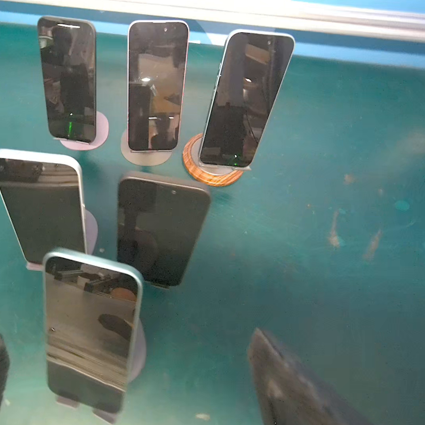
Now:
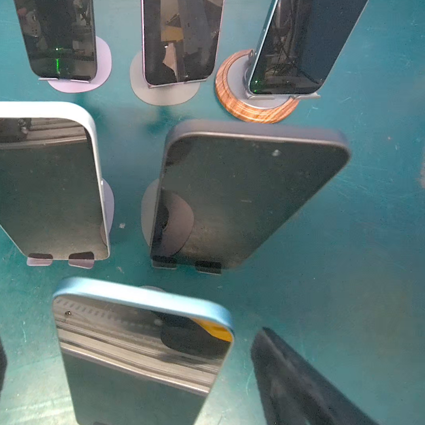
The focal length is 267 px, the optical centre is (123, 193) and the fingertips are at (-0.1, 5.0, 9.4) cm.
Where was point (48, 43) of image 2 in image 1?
[65, 109]
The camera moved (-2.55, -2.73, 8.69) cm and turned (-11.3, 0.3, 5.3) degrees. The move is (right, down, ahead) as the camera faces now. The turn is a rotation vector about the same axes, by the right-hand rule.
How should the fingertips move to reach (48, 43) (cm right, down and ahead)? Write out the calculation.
Same point in image 1: (65, 109)
Lens distortion: small, but non-square pixels can throw off triangulation
Estimated depth ≈ 25.8 cm
Right of the camera ≈ -7.3 cm
Down from the camera ≈ -13.5 cm
Offset = (right, down, depth) − fingertips = (-7.3, -13.5, 25.8) − (-0.1, 5.0, 9.4) = (-7.2, -18.5, 16.4) cm
Between the fingers? no
